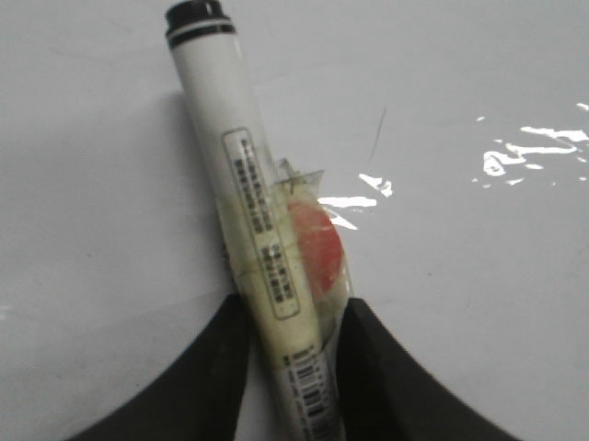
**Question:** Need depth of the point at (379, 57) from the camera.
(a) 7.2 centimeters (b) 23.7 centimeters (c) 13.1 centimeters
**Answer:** (c)

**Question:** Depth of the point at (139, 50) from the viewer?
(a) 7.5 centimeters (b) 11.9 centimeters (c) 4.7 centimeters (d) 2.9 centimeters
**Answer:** (b)

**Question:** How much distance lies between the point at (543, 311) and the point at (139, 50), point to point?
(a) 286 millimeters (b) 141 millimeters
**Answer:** (b)

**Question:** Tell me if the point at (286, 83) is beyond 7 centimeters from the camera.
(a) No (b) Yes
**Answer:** (b)

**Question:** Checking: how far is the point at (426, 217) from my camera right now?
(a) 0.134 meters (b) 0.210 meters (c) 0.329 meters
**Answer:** (a)

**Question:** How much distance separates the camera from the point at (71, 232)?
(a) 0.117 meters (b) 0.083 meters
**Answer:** (a)

